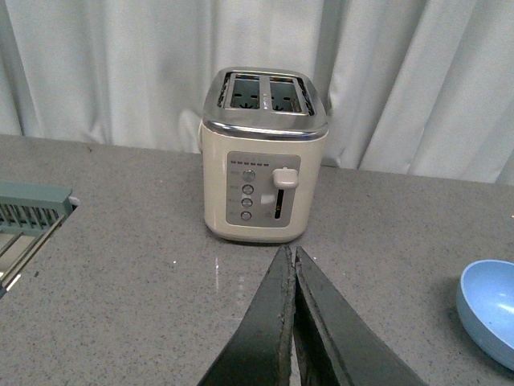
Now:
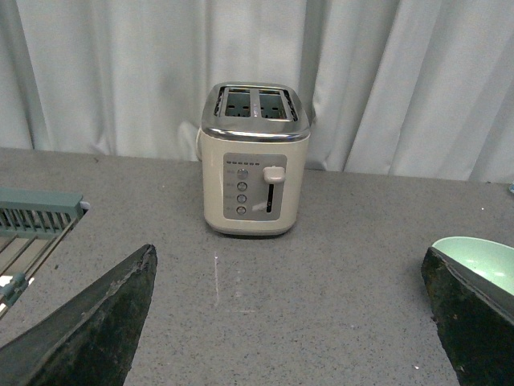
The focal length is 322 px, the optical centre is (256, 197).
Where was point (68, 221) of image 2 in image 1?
[56, 218]
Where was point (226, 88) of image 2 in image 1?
[232, 73]
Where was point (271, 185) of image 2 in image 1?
[281, 189]
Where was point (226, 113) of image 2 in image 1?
[232, 103]
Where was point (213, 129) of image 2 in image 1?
[216, 123]
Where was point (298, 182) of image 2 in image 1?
[312, 186]
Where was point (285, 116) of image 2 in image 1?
[299, 108]
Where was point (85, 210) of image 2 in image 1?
[74, 206]
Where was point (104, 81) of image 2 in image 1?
[98, 63]
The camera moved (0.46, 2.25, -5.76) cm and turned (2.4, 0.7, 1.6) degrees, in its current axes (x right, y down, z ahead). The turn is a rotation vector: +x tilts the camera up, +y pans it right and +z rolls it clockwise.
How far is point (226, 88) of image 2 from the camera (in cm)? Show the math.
Match in image 1: (232, 73)
Lens distortion: small
With the camera's turn undone = (232, 73) rotated by (-2.4, -0.7, -1.6) degrees = (225, 89)
Parallax in x = 225 − 226 = -1 px, too small to triangulate
Estimated depth ≈ 56.2 cm
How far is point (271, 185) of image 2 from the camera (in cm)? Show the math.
Match in image 1: (281, 189)
Lens distortion: small
With the camera's turn undone = (281, 189) rotated by (-2.4, -0.7, -1.6) degrees = (277, 202)
Parallax in y = 202 − 185 = 17 px
Pixels from centre = 202 − 197 = 5 px
Depth = (focal length × move down − pixels from centre × move ahead) ÷ parallax = (322 × 2.25 − 5 × (-5.76)) ÷ 17 = (724.5 − (-28.8)) ÷ 17 = 753.3 ÷ 17 = 44.3 cm
